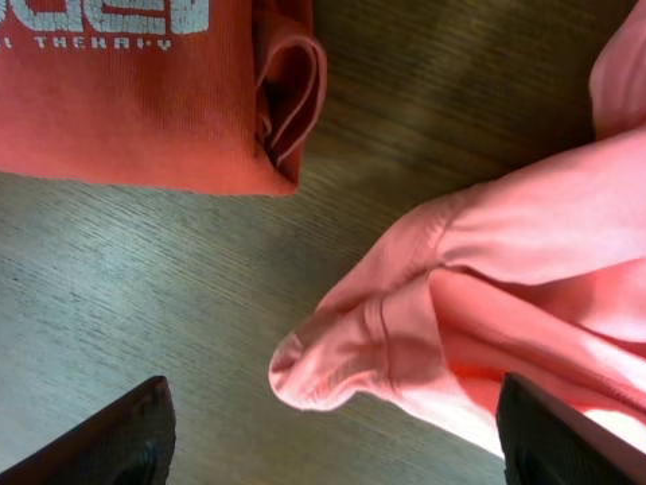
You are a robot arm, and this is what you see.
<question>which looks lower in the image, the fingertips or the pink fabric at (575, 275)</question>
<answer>the fingertips</answer>
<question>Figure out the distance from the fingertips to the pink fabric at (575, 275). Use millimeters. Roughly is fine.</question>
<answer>about 88 mm</answer>
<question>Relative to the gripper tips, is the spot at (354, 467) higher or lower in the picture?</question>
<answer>lower</answer>
